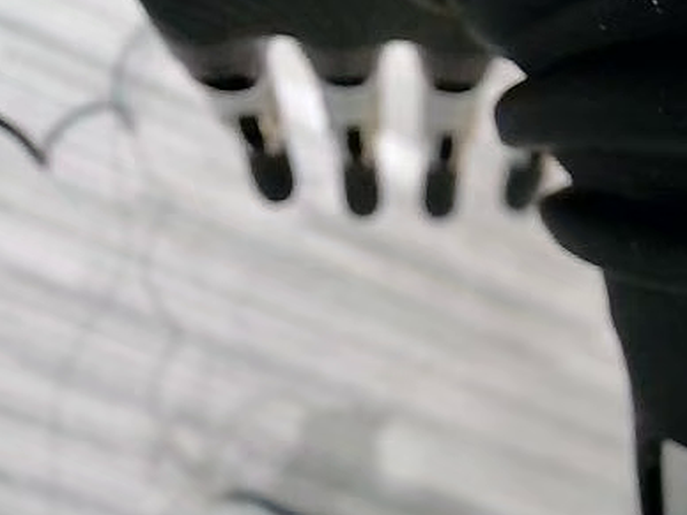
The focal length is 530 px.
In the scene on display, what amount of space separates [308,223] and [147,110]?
0.207m

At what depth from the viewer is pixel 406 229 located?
1.974 feet

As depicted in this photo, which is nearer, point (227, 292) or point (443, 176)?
point (443, 176)

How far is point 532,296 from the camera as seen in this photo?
59.3 centimetres

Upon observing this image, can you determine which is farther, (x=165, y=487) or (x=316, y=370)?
(x=316, y=370)

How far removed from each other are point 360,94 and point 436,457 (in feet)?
1.358

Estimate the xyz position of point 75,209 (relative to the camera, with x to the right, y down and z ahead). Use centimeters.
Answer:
(-25.0, -4.2, 52.9)

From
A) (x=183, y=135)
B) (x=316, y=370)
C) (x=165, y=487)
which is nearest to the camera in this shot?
(x=165, y=487)

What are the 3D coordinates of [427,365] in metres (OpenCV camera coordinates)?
(0.086, 0.111, 0.528)

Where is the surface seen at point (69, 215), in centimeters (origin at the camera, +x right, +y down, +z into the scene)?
(-25.3, -3.7, 52.6)

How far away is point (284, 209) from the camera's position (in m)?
0.580

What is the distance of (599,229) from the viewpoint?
0.205ft

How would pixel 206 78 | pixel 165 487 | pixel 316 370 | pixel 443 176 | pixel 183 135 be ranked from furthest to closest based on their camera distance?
pixel 183 135
pixel 316 370
pixel 165 487
pixel 443 176
pixel 206 78

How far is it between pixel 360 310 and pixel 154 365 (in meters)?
0.199

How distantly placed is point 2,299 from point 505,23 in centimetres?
51.7

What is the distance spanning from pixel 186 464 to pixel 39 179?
0.995 feet

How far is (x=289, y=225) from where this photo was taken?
572 millimetres

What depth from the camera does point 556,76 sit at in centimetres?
6.2

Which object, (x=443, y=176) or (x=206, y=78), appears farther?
(x=443, y=176)

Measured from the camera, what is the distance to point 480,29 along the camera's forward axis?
2.84 inches

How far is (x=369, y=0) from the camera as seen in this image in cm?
10.0

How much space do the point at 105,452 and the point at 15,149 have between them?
0.993 feet

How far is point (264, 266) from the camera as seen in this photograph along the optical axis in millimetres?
544
